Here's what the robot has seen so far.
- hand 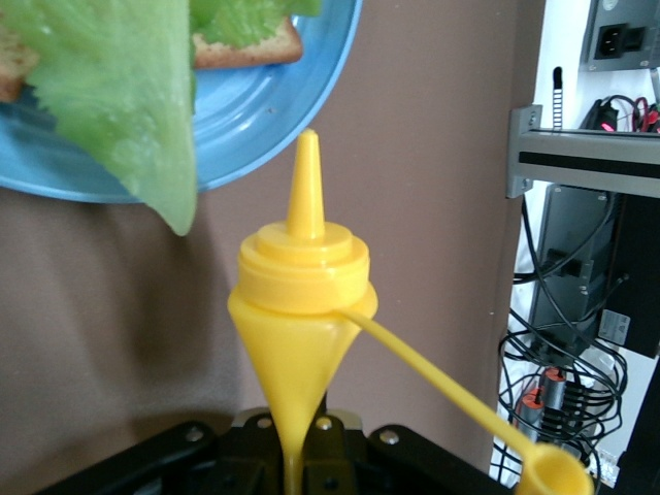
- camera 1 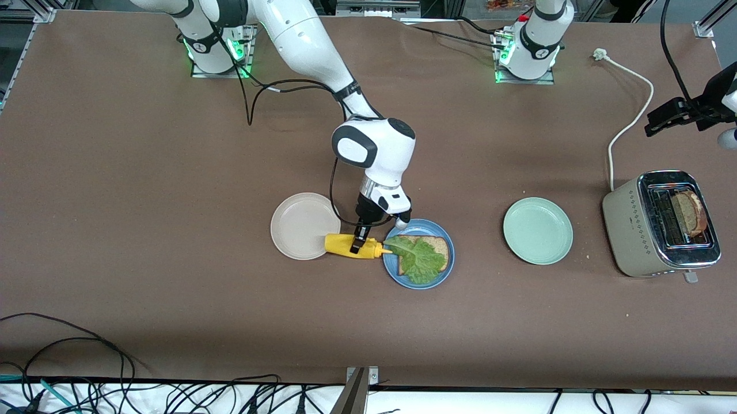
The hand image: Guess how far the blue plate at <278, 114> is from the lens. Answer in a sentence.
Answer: From where the picture was taken, the blue plate at <278, 114> is about 18.1 cm away.
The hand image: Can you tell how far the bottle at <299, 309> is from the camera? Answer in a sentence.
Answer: The picture puts the bottle at <299, 309> at a depth of 10.5 cm.
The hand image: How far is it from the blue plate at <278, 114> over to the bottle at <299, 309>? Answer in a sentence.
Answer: A straight line from the blue plate at <278, 114> to the bottle at <299, 309> would be 10.9 cm long.
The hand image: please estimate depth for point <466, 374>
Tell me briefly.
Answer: The picture puts point <466, 374> at a depth of 43.5 cm.
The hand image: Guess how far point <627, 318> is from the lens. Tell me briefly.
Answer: In camera coordinates, point <627, 318> has a depth of 52.1 cm.
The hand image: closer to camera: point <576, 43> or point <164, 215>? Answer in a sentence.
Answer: Looking at point <576, 43> and point <164, 215>, the camera sits closer to point <164, 215>.
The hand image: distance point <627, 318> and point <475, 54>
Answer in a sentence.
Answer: A string stretched from point <627, 318> to point <475, 54> would measure 43.0 cm.
